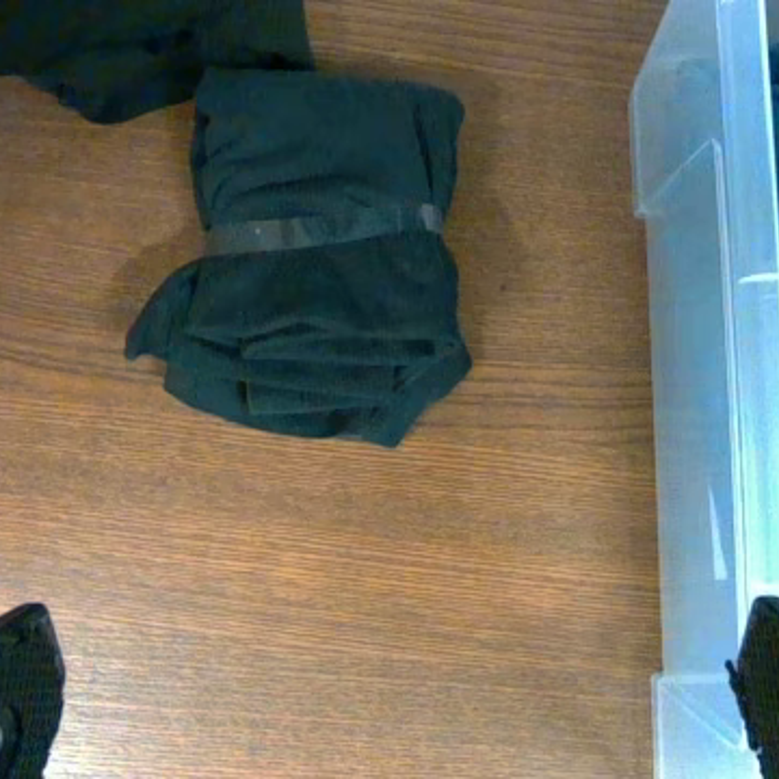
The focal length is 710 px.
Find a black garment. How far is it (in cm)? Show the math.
Location: (306, 336)
Edge pixels: (289, 434), (327, 79)
Apparent size = sqrt((327 - 289)**2 + (434 - 79)**2) = 357 px
True size ~ 15.0 cm
Distance from the camera = focal length * true size / apparent size = 710 * 15.0 / 357 = 29.8 cm
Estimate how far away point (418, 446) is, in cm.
31.9
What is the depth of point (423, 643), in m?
0.311
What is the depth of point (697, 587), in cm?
27.9
